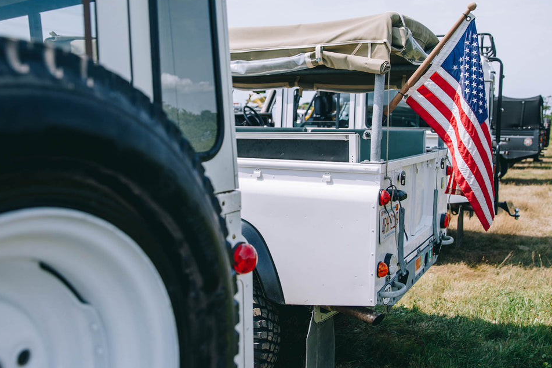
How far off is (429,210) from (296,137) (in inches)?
66.6

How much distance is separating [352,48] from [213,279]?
2467 mm

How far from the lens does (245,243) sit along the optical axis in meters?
1.73

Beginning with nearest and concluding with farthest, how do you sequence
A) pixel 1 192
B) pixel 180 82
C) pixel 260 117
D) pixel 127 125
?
pixel 1 192
pixel 127 125
pixel 180 82
pixel 260 117

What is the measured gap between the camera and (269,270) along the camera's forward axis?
126 inches

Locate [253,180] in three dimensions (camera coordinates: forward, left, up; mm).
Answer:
(3447, 168, 27)

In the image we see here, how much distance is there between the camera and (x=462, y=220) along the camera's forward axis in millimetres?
6799

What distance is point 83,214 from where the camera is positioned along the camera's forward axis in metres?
1.01

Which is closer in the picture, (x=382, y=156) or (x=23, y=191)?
(x=23, y=191)

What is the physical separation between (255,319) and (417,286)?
8.99 ft

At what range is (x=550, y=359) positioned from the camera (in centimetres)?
368

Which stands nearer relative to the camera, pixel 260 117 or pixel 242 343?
pixel 242 343

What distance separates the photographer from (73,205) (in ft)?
3.24

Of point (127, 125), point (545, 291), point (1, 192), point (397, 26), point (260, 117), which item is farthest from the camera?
point (260, 117)

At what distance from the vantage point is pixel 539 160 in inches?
796

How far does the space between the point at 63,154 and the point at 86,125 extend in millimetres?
73

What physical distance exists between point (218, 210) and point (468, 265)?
5378mm

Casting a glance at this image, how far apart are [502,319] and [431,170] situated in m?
1.43

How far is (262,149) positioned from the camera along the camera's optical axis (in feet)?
12.4

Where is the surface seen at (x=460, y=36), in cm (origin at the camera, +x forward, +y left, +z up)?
(404, -152, 122)

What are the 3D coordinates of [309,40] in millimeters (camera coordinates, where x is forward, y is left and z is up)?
(3503, -240, 1053)

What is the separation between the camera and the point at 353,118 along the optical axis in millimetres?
6722

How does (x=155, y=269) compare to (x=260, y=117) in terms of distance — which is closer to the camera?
(x=155, y=269)
